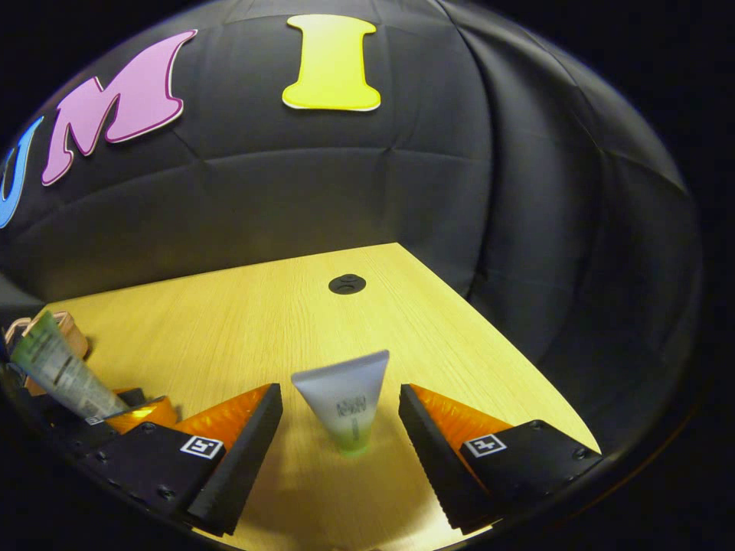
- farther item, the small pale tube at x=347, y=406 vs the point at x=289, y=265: point at x=289, y=265
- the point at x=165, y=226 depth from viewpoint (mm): 307
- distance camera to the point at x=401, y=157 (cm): 39.9
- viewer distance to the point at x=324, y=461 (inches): 4.9
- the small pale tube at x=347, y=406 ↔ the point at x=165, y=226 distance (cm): 42.9
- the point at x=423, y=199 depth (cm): 46.4
